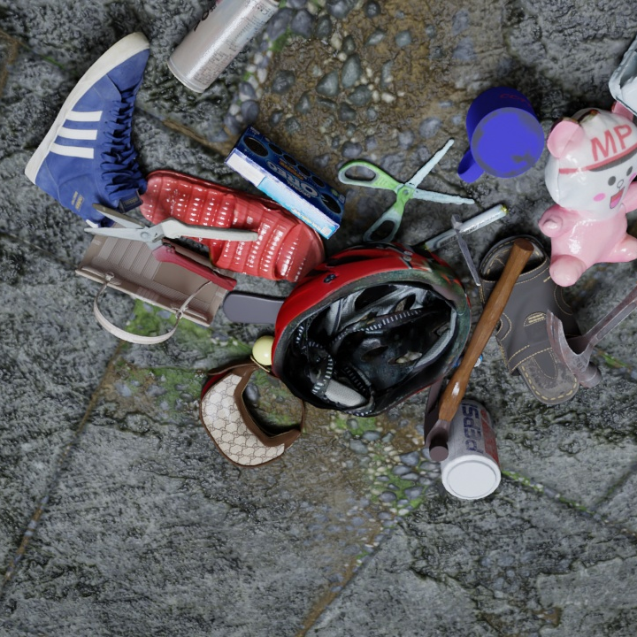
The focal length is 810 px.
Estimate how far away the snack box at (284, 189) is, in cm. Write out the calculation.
Edge pixels: (236, 143), (340, 222)
Real size across the line of sight ≈ 15.5 cm
Size in pixels = √((340 − 236)² + (222 − 143)²) = 131 px
Distance from the camera = focal length × real size / size in pixels = 810 × 15.5 / 131 = 95.8 cm
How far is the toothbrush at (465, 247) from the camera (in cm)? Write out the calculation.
Edge pixels: (453, 214), (477, 288)
Real size across the line of sight ≈ 8.9 cm
Size in pixels = √((477 − 453)² + (288 − 214)²) = 78 px
Distance from the camera = focal length × real size / size in pixels = 810 × 8.9 / 78 = 92.4 cm
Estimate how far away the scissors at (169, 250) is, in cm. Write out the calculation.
Edge pixels: (86, 227), (234, 288)
Real size across the line of sight ≈ 19.0 cm
Size in pixels = √((234 − 86)² + (288 − 227)²) = 160 px
Distance from the camera = focal length × real size / size in pixels = 810 × 19.0 / 160 = 96.2 cm
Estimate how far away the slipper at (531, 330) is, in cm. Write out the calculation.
Edge pixels: (501, 239), (563, 401)
Real size across the line of sight ≈ 22.6 cm
Size in pixels = √((563 − 501)² + (401 − 239)²) = 173 px
Distance from the camera = focal length × real size / size in pixels = 810 × 22.6 / 173 = 105.8 cm
